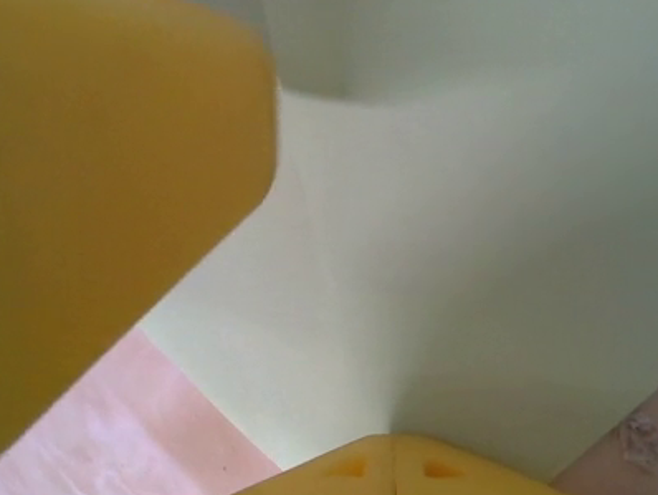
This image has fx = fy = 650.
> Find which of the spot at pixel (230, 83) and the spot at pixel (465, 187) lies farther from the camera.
spot at pixel (465, 187)
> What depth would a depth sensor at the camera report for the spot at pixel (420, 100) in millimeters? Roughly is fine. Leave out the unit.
76
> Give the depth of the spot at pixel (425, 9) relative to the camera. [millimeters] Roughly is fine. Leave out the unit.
73
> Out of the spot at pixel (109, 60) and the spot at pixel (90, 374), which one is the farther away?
spot at pixel (90, 374)
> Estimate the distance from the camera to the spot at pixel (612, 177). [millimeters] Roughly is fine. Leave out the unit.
65
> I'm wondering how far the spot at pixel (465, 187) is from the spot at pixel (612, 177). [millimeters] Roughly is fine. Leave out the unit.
17
